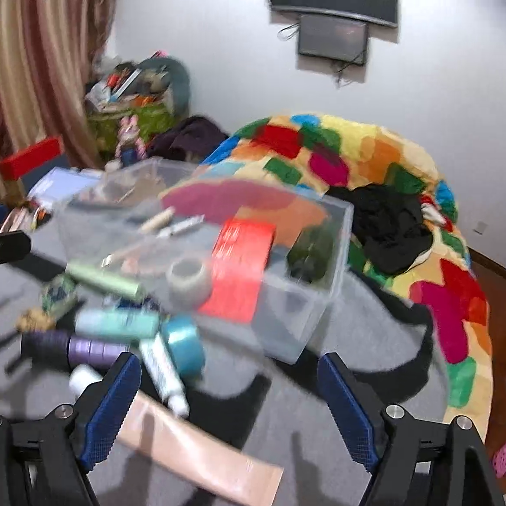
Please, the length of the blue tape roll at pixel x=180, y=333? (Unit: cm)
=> 4.1
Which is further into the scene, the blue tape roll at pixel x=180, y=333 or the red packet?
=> red packet
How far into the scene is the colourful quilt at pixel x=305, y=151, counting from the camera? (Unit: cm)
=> 70.0
